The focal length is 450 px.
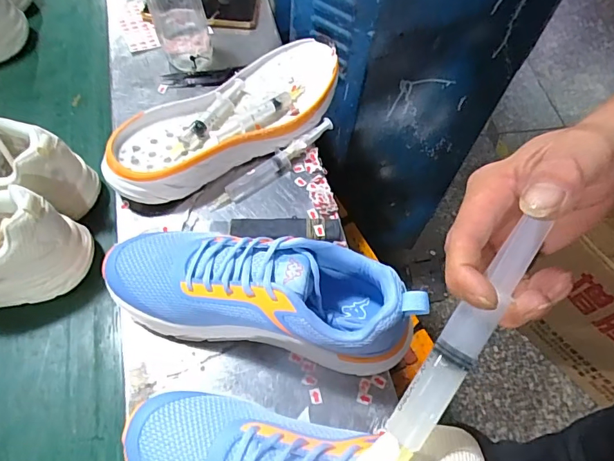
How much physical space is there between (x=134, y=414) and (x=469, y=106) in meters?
0.697

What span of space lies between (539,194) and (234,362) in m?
0.319

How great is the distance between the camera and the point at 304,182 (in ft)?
1.758

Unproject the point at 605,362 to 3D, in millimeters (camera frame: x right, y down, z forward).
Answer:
(657, 291, 996)

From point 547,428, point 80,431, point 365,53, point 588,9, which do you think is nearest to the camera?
point 80,431

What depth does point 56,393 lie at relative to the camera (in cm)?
43.0

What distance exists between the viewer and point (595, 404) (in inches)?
43.87

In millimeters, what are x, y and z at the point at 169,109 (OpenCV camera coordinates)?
(-159, -139, 523)

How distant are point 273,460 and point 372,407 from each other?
0.134m

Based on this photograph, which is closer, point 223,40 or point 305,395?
point 305,395

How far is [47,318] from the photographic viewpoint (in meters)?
0.462

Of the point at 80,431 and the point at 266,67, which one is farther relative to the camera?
the point at 266,67

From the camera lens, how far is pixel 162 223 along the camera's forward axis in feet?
1.625

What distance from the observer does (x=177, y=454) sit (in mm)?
329

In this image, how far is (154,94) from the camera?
59.6 centimetres

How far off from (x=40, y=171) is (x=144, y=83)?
217 millimetres

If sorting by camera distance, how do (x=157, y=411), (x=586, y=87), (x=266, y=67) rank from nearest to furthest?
(x=157, y=411), (x=266, y=67), (x=586, y=87)

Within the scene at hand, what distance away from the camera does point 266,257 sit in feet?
1.231

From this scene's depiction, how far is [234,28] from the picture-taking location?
2.216 feet

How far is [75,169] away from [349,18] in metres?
0.403

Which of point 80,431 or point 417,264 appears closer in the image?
point 80,431

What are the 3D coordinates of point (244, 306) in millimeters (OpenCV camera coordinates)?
(-51, 61, 365)

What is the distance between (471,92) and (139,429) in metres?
0.687
